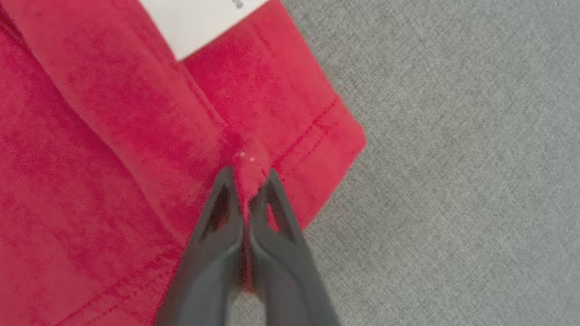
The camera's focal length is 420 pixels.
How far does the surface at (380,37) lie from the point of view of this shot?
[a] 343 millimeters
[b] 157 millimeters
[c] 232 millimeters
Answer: b
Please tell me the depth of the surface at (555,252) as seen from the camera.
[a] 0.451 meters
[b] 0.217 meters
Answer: b
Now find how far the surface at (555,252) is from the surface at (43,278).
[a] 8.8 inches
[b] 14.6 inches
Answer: a
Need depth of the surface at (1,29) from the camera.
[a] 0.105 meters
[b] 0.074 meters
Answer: a
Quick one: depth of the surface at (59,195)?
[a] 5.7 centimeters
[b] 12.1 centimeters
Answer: b
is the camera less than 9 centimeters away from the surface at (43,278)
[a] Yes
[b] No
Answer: b
